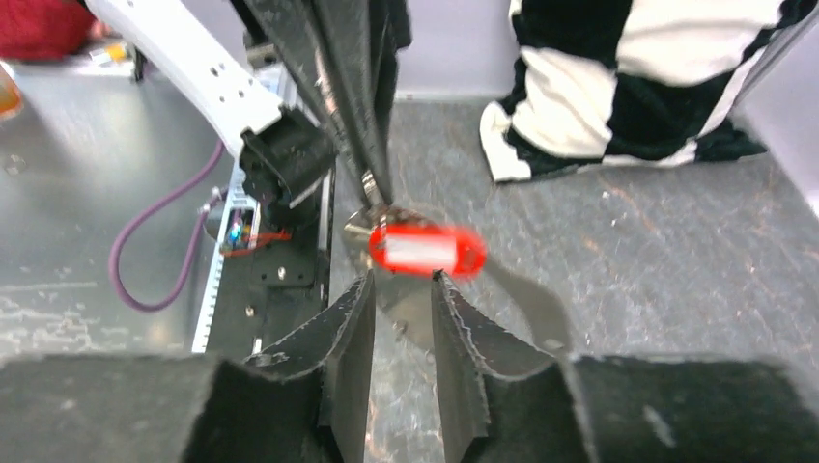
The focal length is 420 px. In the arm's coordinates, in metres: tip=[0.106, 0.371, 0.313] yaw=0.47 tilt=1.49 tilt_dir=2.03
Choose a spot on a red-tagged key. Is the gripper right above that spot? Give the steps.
Red-tagged key: at (416, 250)
Spot straight below the gripper: (371, 427)
Offset right in the image ≈ 0.007 m
Offset up in the image ≈ 0.020 m
Image right, in the arm's axes = (cos(yaw), sin(yaw)) = (cos(0.47), sin(0.47)) = (0.892, 0.453)
Image up, in the arm's axes = (-sin(yaw), cos(yaw)) = (-0.453, 0.892)
Move = offset right × image right + offset up × image up = 0.007 × (0.892, 0.453) + 0.020 × (-0.453, 0.892) = (-0.003, 0.021) m
Goal = tip + move = (0.106, 0.371) + (-0.003, 0.021) = (0.103, 0.392) m
Distance to move = √((-0.003)² + 0.021²) = 0.021 m
Lined up (within 0.02 m)? 0.021 ≥ 0.02, so no
